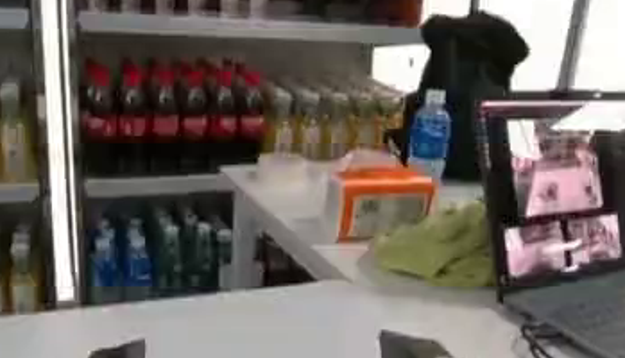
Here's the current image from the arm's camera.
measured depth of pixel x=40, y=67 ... 1083 mm.
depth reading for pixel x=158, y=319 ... 595 mm.
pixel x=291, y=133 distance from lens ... 1481 mm.
